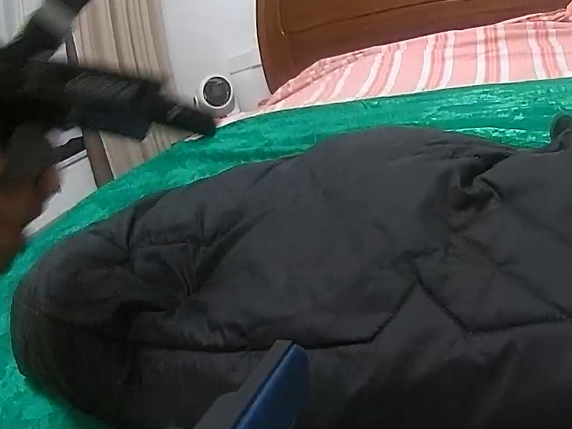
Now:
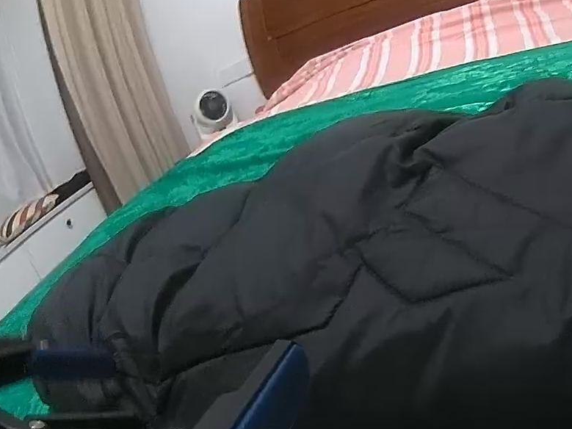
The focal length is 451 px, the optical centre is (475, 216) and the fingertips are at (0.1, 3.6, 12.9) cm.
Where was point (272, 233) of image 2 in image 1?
[307, 238]
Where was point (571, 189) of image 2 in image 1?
out of view
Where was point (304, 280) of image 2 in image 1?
[350, 288]
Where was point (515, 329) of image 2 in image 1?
out of view
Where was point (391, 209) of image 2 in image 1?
[450, 232]
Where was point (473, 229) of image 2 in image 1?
[535, 265]
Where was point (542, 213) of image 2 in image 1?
out of view
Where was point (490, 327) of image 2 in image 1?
[552, 366]
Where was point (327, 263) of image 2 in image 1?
[379, 275]
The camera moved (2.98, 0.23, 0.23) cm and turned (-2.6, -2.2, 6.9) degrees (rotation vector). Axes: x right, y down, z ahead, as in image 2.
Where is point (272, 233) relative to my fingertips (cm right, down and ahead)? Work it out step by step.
Match in image 1: (307, 238)
Lens distortion: too large to triangulate
Depth by eye ~ 19.8 cm
Right of the camera ~ -9.6 cm
Down from the camera ~ 0.8 cm
Offset = (right, down, depth) - fingertips = (-9.6, 0.8, 19.8) - (0.1, 3.6, 12.9) = (-9.7, -2.8, 6.9) cm
Would closing now pinch that exact spot? no
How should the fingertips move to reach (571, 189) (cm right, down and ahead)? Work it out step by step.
Match in image 1: out of view, so can't triangulate
Depth by eye ~ 16.7 cm
Right of the camera = (x - centre x) * depth / focal length = (571 - 475) * 16.7 / 451 = 3.6 cm
Down from the camera = (y - centre y) * depth / focal length = (189 - 216) * 16.7 / 451 = -1.0 cm
Offset = (right, down, depth) - fingertips = (3.6, -1.0, 16.7) - (0.1, 3.6, 12.9) = (3.5, -4.6, 3.8) cm
Would closing now pinch that exact spot? no
